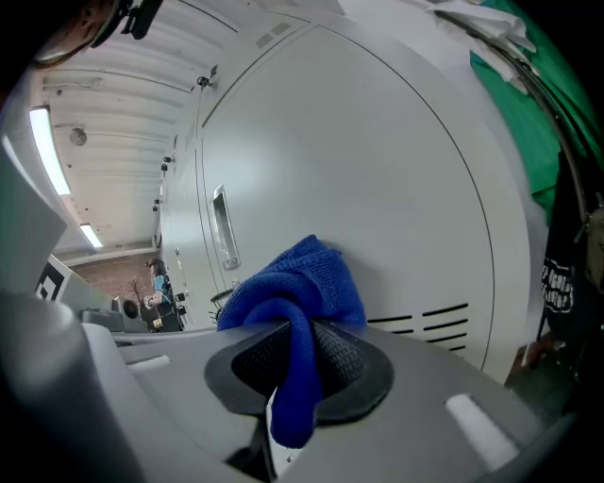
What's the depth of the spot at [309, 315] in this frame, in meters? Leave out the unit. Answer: 0.097
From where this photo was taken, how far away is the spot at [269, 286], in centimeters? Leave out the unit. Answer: 9.7
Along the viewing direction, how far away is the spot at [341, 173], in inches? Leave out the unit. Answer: 3.3
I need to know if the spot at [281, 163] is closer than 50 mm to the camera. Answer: no
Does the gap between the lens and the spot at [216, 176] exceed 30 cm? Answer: no
